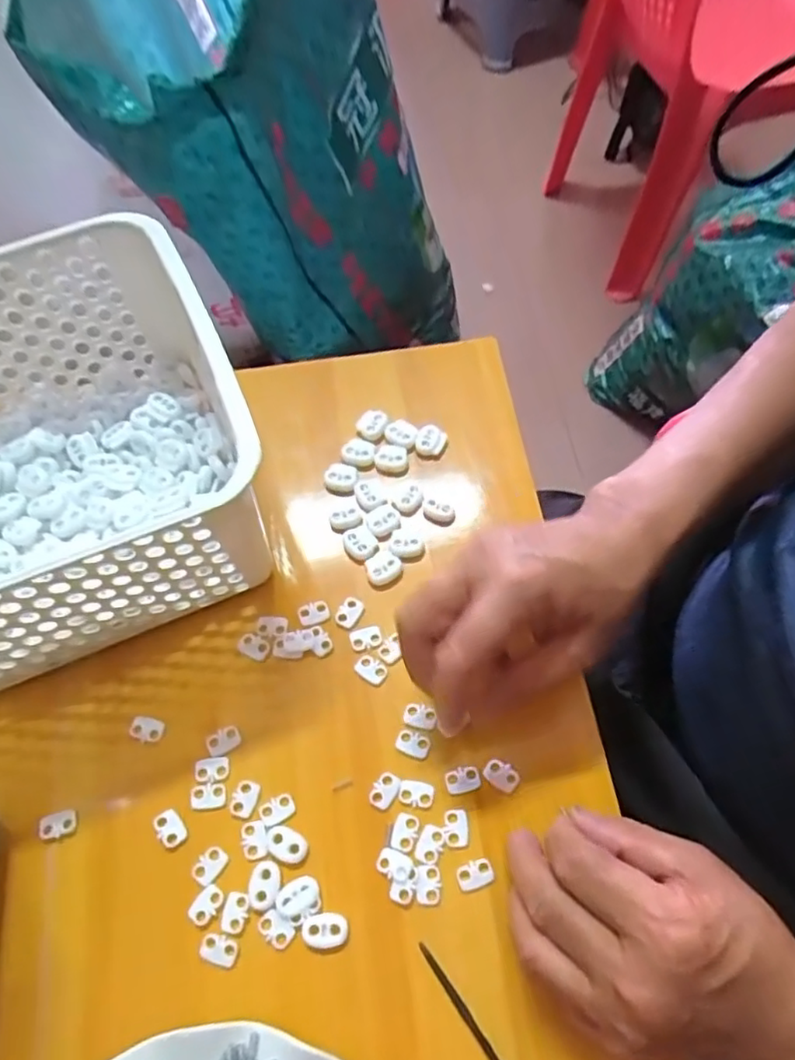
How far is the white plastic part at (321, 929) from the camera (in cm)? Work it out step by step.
Opposite edges: (300, 932), (349, 932)
True size ≈ 2.4 cm
Size in pixels = 349 - 300 = 49 px
Focal length ≈ 620 px
Distance = focal length * true size / size in pixels = 620 * 2.4 / 49 = 30.4 cm
